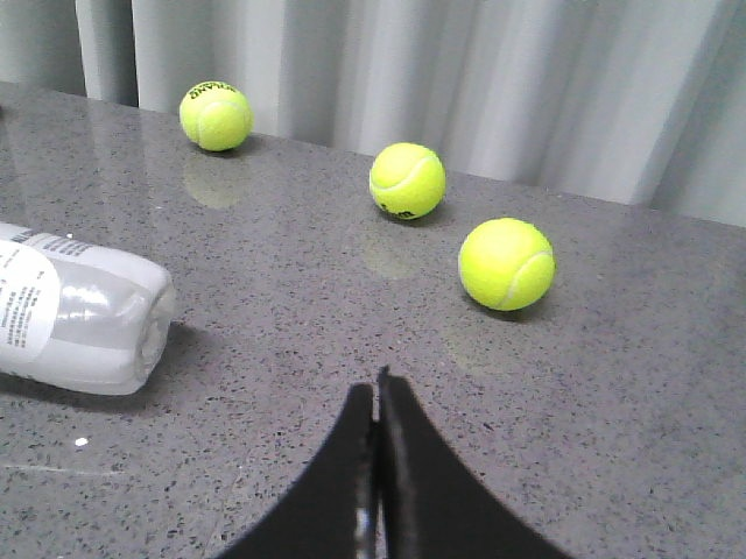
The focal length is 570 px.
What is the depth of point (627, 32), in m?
0.56
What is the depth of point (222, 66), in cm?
64.0
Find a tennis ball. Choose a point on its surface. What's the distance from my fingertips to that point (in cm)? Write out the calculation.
Where the fingertips would meet: at (384, 423), depth ~ 11.7 cm
Tennis ball: at (506, 259), depth ~ 39.0 cm
Forward = object depth - fingertip depth = 39.0 - 11.7 = 27.3 cm
Right of the fingertips ~ 9.0 cm
Down from the fingertips ~ -3.7 cm
Total distance = sqrt(forward**2 + right**2 + down**2) = sqrt(27.3**2 + 9.0**2 + (-3.7)**2) = 29.0 cm
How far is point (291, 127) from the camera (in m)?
0.64
